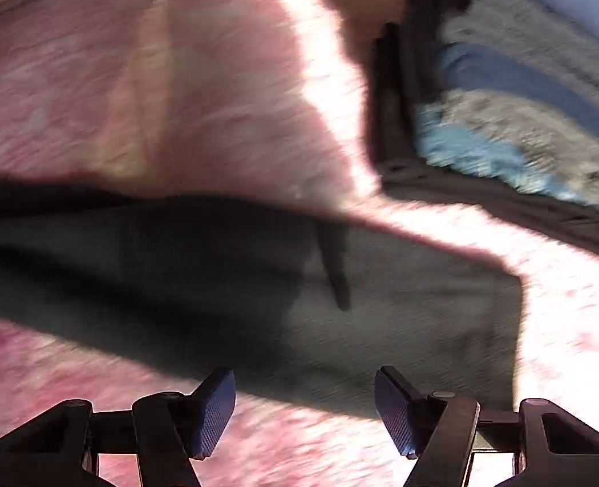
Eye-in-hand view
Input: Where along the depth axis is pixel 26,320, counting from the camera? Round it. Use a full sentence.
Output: The z-distance from the camera to pixel 26,320 is 0.25 metres.
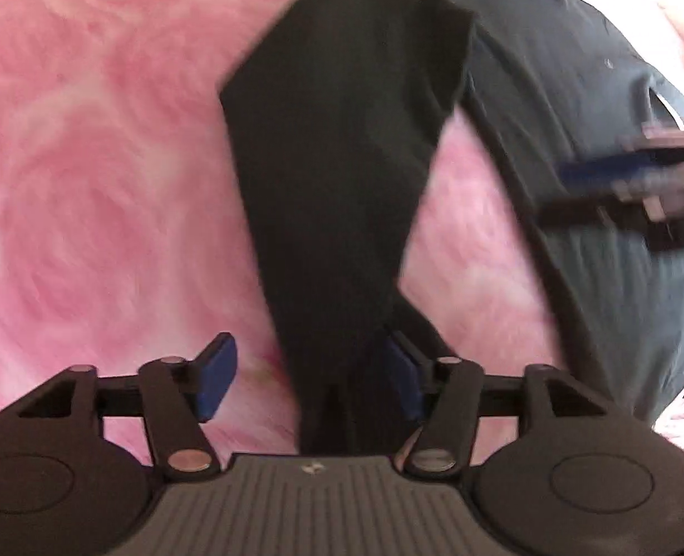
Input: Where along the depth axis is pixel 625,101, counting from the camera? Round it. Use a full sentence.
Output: The z-distance from the camera to pixel 625,101 is 0.43 metres.
